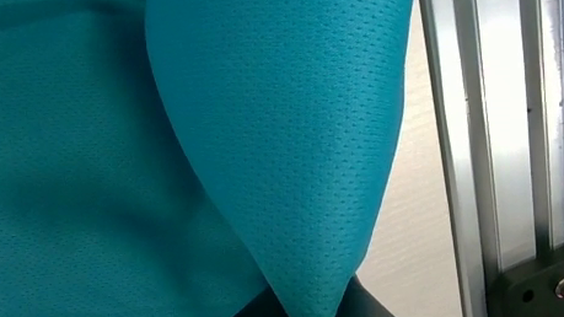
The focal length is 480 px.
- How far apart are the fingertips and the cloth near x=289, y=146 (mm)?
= 61
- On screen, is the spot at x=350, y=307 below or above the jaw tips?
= below
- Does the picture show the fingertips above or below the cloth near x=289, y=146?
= below
